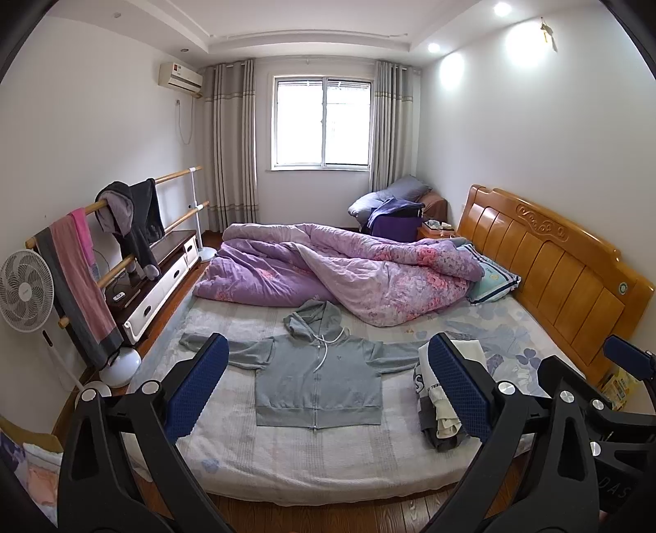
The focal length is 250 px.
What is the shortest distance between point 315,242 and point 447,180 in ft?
6.244

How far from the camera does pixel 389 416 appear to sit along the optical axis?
29.04 inches

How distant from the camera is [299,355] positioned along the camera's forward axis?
3.266 ft

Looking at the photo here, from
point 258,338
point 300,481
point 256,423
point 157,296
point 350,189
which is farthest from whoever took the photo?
point 350,189

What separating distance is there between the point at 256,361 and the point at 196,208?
91.52 inches

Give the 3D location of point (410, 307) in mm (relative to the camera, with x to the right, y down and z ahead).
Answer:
(412, 208, 1194)

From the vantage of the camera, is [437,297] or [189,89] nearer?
[437,297]

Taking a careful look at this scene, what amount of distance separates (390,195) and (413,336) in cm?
226.6

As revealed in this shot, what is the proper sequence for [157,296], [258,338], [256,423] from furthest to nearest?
[157,296], [258,338], [256,423]

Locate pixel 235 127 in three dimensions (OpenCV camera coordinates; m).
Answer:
(-1.251, -1.884, 2.936)

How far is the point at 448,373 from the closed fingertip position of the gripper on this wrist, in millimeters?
67

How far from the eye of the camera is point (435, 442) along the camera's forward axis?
1.976ft

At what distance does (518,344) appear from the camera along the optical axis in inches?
38.62

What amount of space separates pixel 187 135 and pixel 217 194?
3.291 feet

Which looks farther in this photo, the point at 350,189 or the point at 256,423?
the point at 350,189

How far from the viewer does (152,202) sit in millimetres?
1718

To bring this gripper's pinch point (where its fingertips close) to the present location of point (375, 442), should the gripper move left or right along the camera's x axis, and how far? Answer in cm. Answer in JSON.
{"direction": "right", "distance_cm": 15.5}

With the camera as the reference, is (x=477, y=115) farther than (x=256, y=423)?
Yes

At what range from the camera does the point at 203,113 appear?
2784 mm

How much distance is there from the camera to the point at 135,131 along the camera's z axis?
5.314ft

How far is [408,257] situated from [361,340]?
0.586m

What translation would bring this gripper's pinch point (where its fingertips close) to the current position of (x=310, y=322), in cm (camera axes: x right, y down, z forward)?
(-7.9, 23.4, 104.8)

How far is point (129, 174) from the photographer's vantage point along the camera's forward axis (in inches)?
65.46

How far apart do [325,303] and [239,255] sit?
26.36 inches

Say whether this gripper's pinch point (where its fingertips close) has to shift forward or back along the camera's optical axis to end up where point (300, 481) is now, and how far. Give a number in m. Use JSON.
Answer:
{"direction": "forward", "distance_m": 0.395}

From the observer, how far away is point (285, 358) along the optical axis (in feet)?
3.194

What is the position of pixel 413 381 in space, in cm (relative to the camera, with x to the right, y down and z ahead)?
(33.7, 45.4, 86.9)
